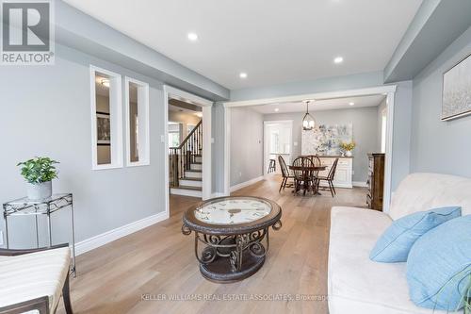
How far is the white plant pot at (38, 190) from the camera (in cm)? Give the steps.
Edge pixels: (27, 191), (52, 191)
Physical span ≈ 20.8 cm
Span in the image = 52 − 27 = 25 px
Focal length ≈ 210 px
Distance = focal length × physical span / span in the image = 210 × 20.8 / 25 = 174.7 cm
